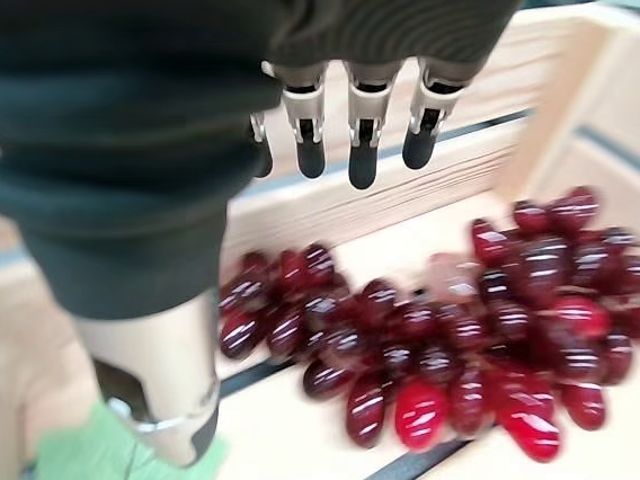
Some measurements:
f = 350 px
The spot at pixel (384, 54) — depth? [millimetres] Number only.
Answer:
75
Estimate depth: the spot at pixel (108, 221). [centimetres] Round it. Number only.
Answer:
5
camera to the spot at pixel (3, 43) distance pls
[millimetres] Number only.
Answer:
38
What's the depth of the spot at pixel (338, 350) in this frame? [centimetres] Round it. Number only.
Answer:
18
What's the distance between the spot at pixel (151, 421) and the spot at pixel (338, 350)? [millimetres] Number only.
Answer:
119
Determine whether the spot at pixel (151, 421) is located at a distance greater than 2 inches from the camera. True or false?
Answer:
True
